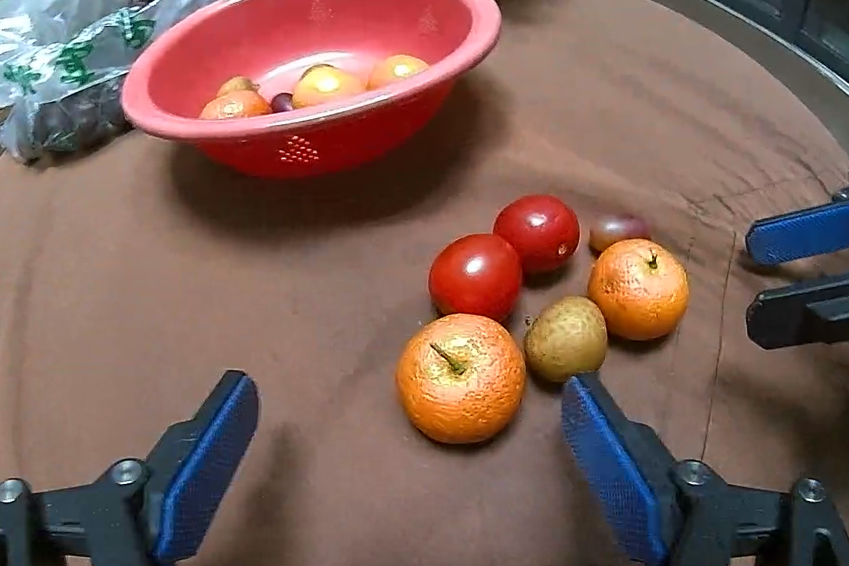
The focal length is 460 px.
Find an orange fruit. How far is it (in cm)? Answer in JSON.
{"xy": [461, 371], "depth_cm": 11.9}
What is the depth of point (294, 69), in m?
0.278
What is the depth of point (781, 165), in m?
0.204
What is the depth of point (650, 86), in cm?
25.4
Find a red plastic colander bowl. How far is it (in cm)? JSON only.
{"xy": [350, 18], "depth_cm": 27.7}
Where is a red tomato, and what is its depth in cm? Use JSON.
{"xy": [474, 274], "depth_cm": 14.3}
